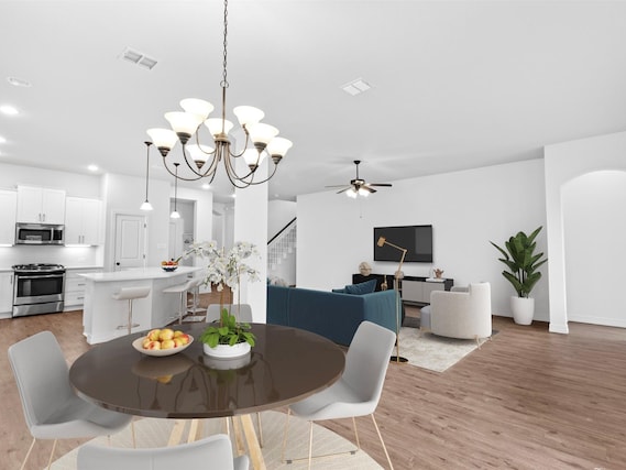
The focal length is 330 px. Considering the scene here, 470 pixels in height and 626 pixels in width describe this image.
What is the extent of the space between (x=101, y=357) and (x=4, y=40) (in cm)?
271

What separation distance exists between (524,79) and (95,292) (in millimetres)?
5857

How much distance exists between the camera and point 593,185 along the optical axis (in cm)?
580

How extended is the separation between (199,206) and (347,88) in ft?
22.3

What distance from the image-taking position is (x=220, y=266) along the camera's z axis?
173 centimetres

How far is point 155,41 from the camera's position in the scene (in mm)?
2595

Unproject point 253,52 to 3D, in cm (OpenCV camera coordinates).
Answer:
(-49, -152, 273)

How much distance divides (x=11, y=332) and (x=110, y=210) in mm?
2926

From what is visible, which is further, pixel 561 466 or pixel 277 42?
pixel 277 42

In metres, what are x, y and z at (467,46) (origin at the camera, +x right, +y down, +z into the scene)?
(1.26, -1.54, 2.67)

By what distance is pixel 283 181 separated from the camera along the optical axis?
7968 millimetres

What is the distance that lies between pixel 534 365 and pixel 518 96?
3.02 metres

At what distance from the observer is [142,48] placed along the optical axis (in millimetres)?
2694

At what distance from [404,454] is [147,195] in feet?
24.5

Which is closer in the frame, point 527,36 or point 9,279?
point 527,36

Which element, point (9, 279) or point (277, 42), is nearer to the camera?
point (277, 42)

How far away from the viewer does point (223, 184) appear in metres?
8.14

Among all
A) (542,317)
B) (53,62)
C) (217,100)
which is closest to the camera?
(53,62)

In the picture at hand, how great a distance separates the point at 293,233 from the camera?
36.3 ft

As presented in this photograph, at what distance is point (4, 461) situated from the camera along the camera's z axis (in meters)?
2.07

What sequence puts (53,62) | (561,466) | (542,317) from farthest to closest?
(542,317), (53,62), (561,466)

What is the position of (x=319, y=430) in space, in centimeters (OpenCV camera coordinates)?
(5, 146, 244)

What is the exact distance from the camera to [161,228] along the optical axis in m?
7.93
